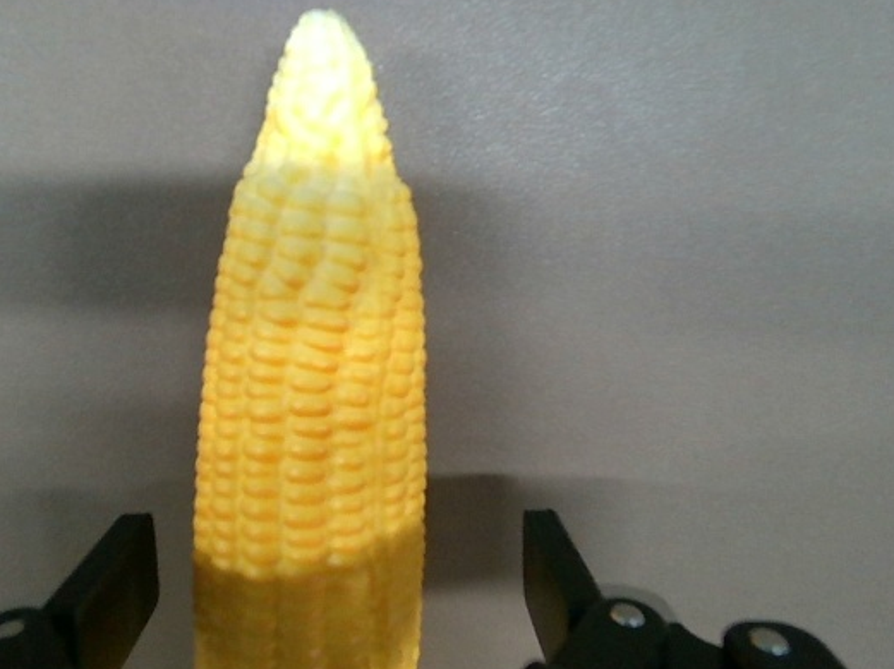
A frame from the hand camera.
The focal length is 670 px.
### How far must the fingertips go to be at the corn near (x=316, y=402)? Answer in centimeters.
approx. 5.9 cm

